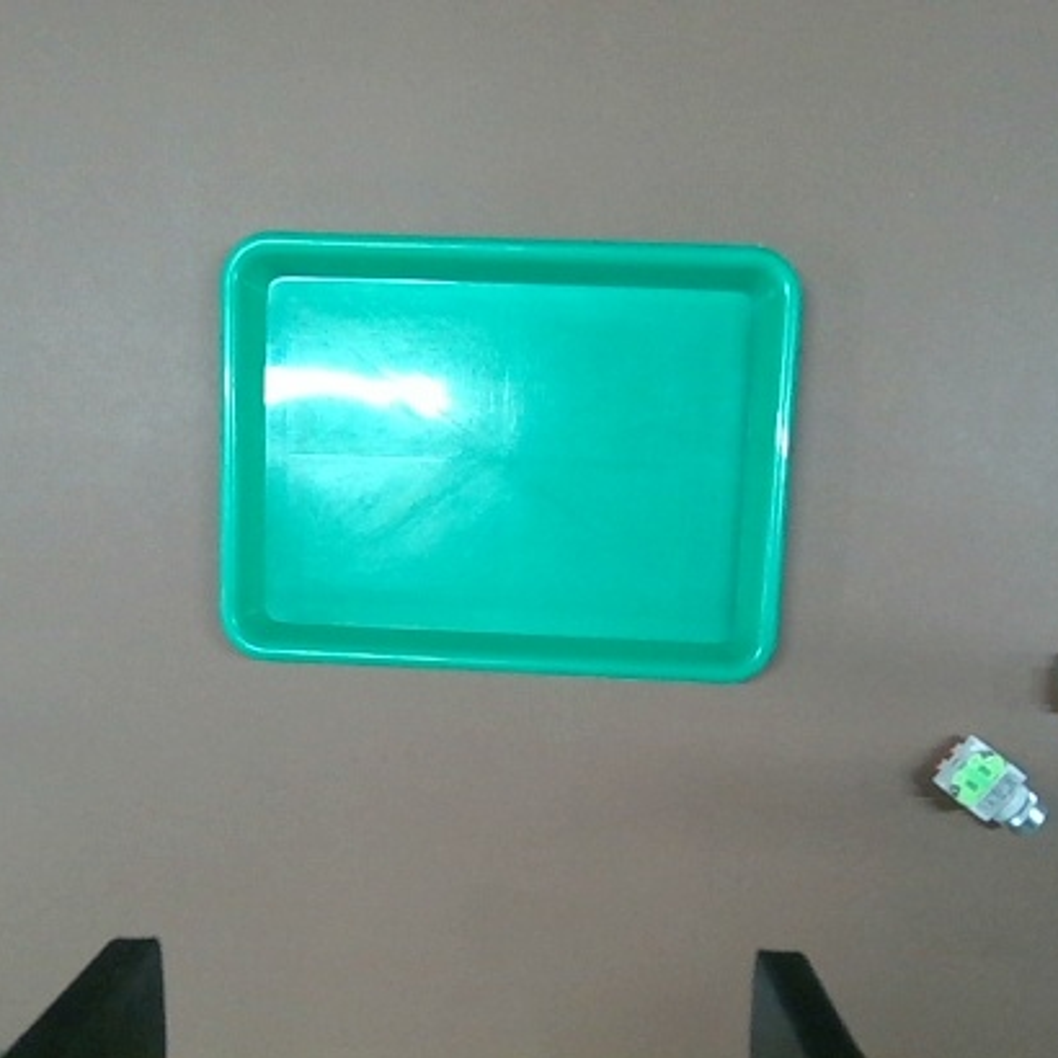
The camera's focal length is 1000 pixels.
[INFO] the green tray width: 333 mm
